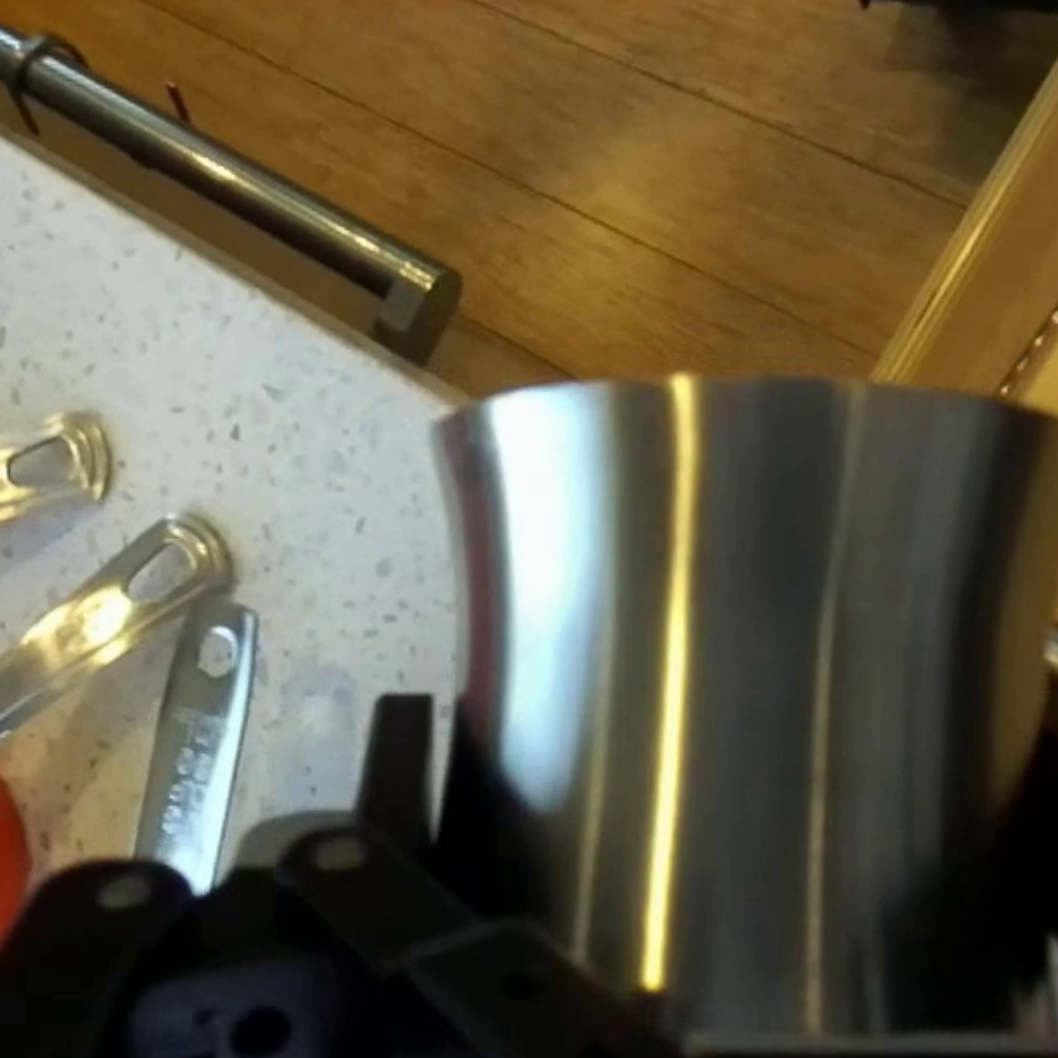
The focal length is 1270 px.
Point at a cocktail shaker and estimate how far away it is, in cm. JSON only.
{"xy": [748, 691], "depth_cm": 11.7}
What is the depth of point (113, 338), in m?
0.27
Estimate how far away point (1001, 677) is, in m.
0.12
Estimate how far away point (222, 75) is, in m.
1.32
